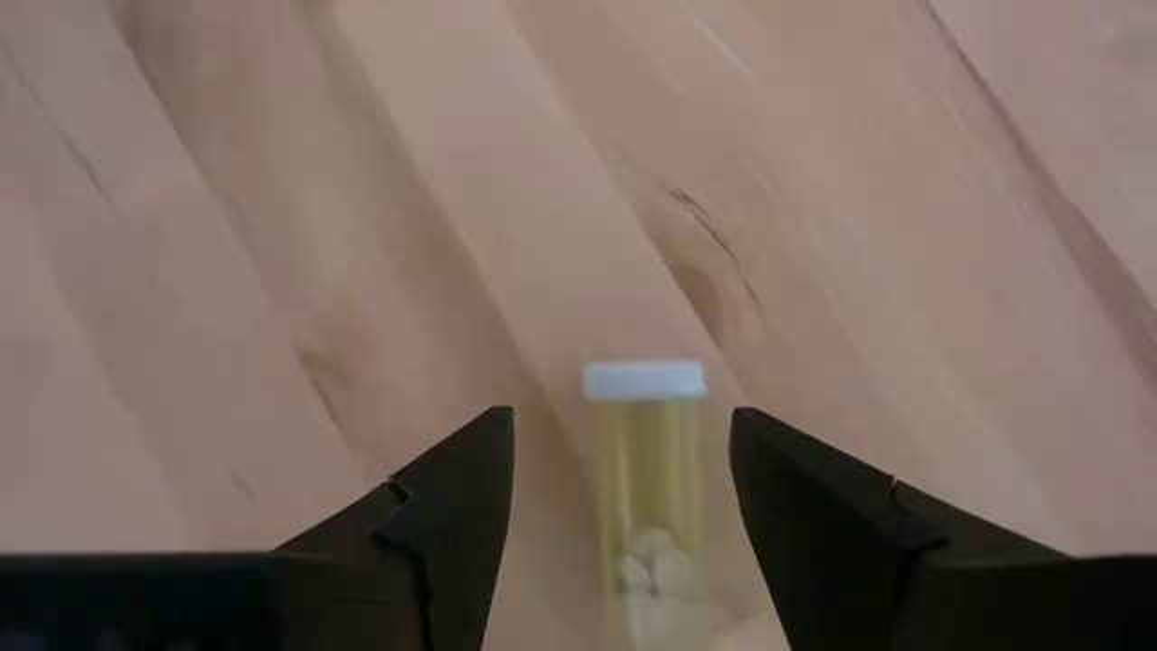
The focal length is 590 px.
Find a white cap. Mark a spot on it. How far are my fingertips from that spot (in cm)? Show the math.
Where the fingertips would meet: pixel (631, 429), depth ~ 10.9 cm
White cap: pixel (617, 380), depth ~ 14.1 cm
Ahead = object depth - fingertip depth = 14.1 - 10.9 = 3.2 cm
Right of the fingertips ~ 0.0 cm
Down from the fingertips ~ -0.6 cm
Distance = sqrt(ahead**2 + right**2 + down**2) = sqrt(3.2**2 + 0.0**2 + (-0.6)**2) = 3.3 cm
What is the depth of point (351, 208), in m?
0.15
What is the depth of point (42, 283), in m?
0.15
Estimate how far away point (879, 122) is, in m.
0.14
